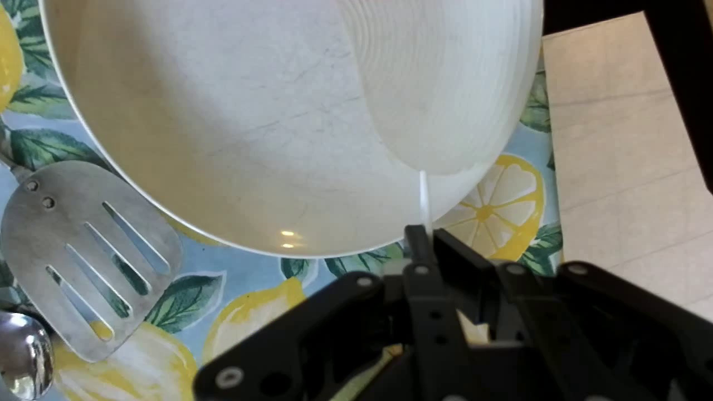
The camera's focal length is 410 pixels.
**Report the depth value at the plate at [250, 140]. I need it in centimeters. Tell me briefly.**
From where the picture was taken, the plate at [250, 140] is about 21.1 centimeters away.

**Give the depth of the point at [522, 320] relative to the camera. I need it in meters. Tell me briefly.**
The distance from the camera to the point at [522, 320] is 0.098 meters.

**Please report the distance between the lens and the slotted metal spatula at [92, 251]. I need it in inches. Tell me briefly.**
The camera is separated from the slotted metal spatula at [92, 251] by 7.9 inches.

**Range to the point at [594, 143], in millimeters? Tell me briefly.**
The z-distance from the camera to the point at [594, 143] is 1124 millimeters.

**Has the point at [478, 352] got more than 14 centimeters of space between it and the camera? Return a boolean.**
False

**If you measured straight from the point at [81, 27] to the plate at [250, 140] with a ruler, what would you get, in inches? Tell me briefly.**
Measured point to point, the point at [81, 27] and the plate at [250, 140] are 3.3 inches apart.

